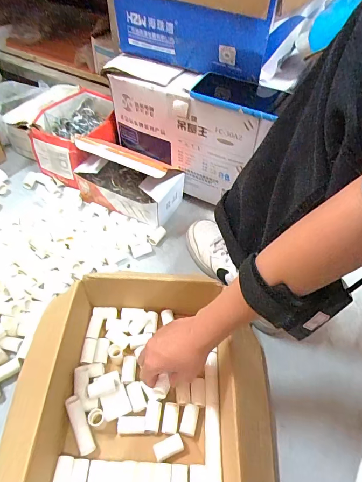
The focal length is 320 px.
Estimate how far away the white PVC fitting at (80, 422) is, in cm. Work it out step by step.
Edge pixels: (71, 396), (89, 454)
Physical size ≈ 7.8 cm
Size in pixels = √((89 − 71)² + (454 − 396)²) = 61 px
Depth = focal length × physical size ÷ size in pixels = 320 × 7.8 ÷ 61 = 40.9 cm
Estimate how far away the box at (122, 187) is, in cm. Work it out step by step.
Edge pixels: (77, 166), (179, 204)
Physical size ≈ 20.8 cm
Size in pixels = √((179 − 77)² + (204 − 166)²) = 109 px
Depth = focal length × physical size ÷ size in pixels = 320 × 20.8 ÷ 109 = 61.1 cm
